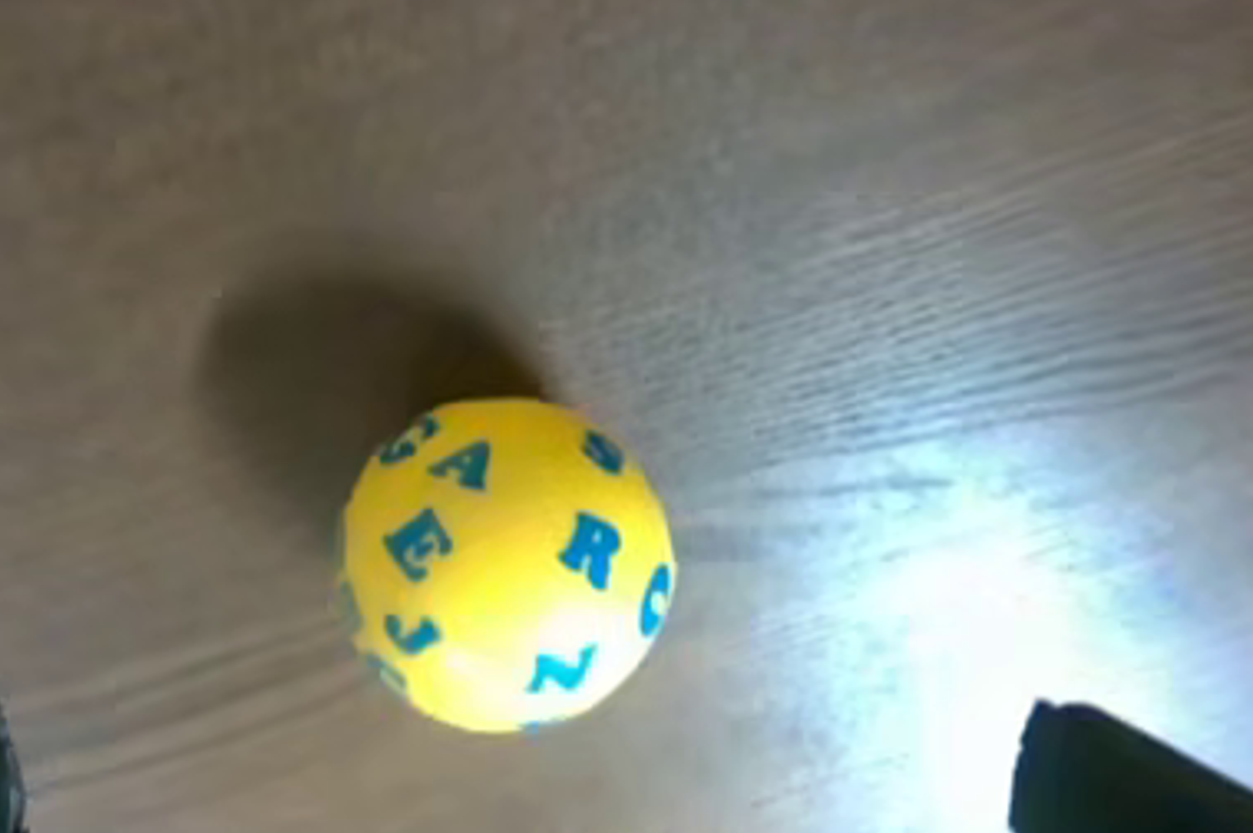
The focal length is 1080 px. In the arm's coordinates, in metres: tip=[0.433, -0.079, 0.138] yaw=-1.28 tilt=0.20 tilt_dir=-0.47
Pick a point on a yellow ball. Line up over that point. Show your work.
Yellow ball: pixel (507, 533)
Going straight down, the gripper lands at: (439, 332)
Gap right in the picture ~ 0.008 m
Gap up in the picture ~ -0.021 m
Picture right, in the arm's axes = (cos(yaw), sin(yaw)) = (cos(-1.28), sin(-1.28)) = (0.287, -0.958)
Picture up, in the arm's axes = (-sin(yaw), cos(yaw)) = (0.958, 0.287)
Move = gap right * picture right + gap up * picture up = 0.008 * (0.287, -0.958) + (-0.021) * (0.958, 0.287) = (-0.018, -0.014) m
Target = tip + move = (0.433, -0.079) + (-0.018, -0.014) = (0.415, -0.093) m
Length of the move = sqrt((-0.018)**2 + (-0.014)**2) = 0.023 m
Lined up to begin with (within 0.02 m)? 0.023 >= 0.02, so no
